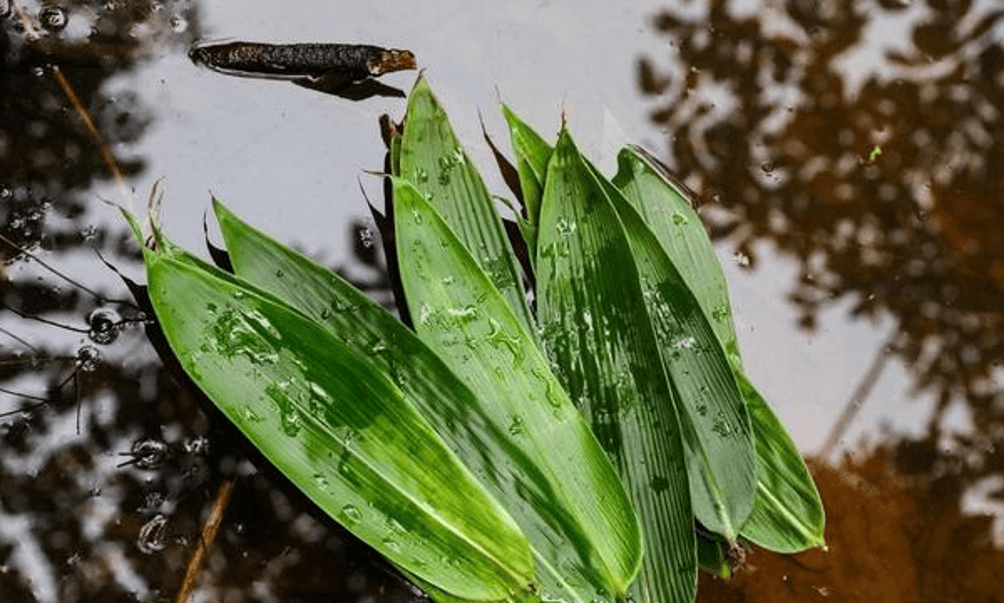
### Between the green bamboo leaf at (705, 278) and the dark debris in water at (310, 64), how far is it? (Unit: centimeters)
19.1 cm

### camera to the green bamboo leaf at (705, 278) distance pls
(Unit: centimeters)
67.8 cm

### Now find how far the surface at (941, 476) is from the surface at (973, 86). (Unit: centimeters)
17.6 cm

